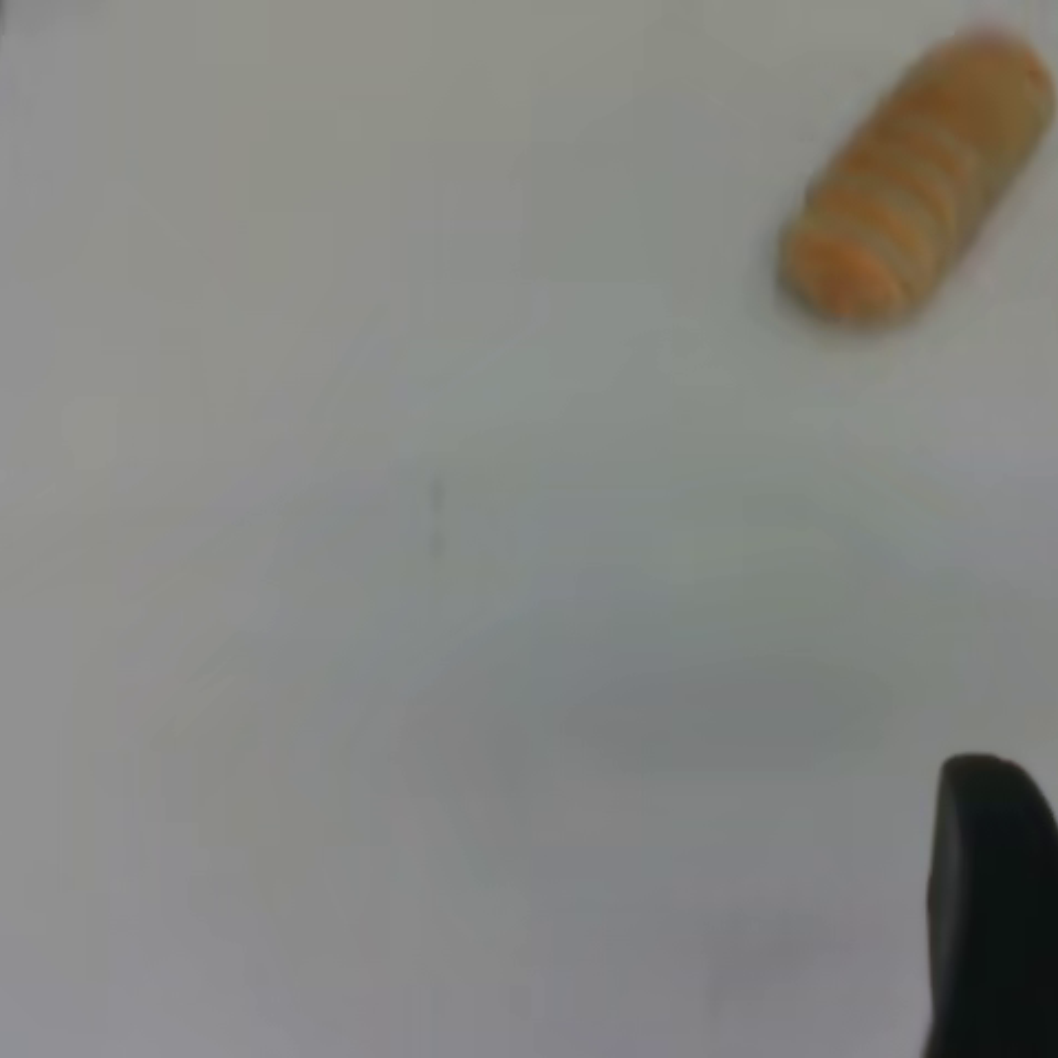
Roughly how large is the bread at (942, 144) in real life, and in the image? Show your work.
Actual span ≈ 14.6 cm
Opposite edges: (815, 315), (1021, 40)
Apparent span = √((1021 - 815)² + (315 - 40)²) = 344 px
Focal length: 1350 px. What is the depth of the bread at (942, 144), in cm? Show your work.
Depth = focal length × actual span / apparent span = 1350 × 14.6 / 344 = 57.3 cm
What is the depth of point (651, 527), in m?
0.506
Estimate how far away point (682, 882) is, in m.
0.443
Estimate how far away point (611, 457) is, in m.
0.521
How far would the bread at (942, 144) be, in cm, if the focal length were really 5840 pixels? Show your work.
Depth = focal length × actual span / apparent span = 5840 × 14.6 / 344 = 247.9 cm
